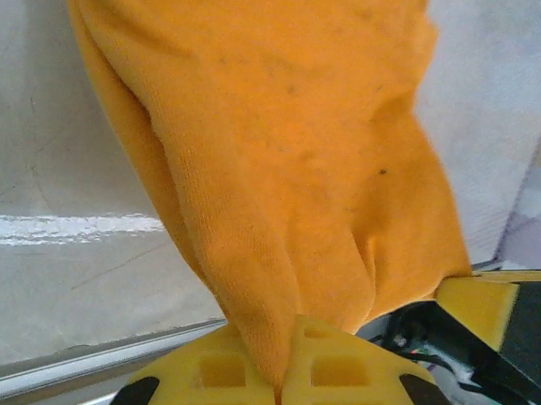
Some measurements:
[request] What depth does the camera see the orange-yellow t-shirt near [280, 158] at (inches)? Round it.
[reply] ~7 inches
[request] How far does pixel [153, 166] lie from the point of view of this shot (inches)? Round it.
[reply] ~4 inches
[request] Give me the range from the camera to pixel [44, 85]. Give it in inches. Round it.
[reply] ~5 inches
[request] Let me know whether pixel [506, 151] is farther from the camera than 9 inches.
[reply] Yep
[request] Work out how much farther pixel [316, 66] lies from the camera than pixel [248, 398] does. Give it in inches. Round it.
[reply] ~5 inches
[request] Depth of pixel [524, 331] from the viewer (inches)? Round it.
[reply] ~7 inches
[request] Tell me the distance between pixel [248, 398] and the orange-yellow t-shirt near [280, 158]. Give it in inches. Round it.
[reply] ~5 inches
